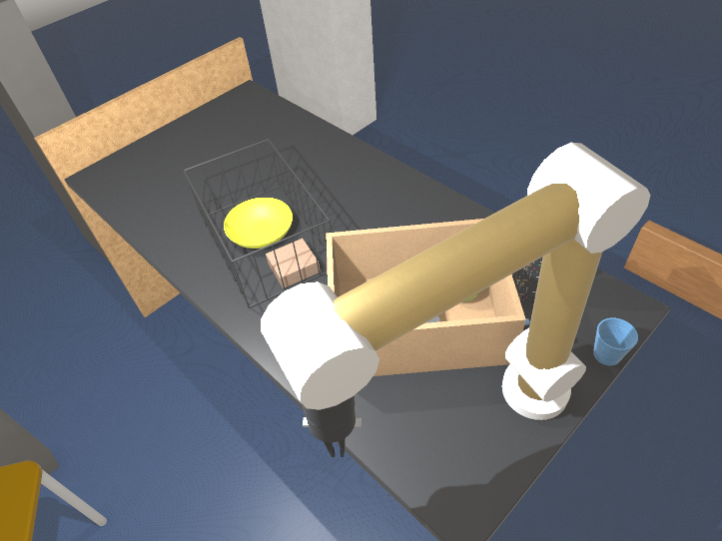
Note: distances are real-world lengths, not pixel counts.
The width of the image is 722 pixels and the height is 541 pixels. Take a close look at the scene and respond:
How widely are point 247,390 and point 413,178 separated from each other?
1.038 meters

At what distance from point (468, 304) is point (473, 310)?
0.021m

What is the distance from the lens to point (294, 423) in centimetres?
201.5

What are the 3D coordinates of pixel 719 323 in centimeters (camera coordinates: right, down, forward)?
(139.2, 20.8, 217.3)

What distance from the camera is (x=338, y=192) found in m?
1.681

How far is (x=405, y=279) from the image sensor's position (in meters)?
0.674

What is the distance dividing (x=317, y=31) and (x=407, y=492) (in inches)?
90.91

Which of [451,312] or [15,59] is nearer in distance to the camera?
[451,312]

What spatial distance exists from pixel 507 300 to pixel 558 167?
50.7 centimetres

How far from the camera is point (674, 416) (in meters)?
1.939

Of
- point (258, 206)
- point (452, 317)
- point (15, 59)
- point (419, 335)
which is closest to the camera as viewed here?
point (419, 335)

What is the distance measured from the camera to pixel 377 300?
2.173ft

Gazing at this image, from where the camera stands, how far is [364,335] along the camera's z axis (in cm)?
65.6

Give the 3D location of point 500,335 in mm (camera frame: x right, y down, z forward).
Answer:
(292, 137, 1166)

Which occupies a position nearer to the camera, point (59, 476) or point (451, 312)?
point (451, 312)

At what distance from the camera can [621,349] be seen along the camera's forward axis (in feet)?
3.826

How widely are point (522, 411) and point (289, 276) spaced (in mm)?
648

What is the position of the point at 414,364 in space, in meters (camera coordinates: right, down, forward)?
(0.119, 0.209, 1.232)

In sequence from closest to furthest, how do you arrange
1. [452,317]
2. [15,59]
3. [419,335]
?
[419,335] → [452,317] → [15,59]

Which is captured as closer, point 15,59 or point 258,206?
point 258,206

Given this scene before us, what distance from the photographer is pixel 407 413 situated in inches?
46.97

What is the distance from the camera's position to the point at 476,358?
1.229m

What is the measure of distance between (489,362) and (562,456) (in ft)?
2.790
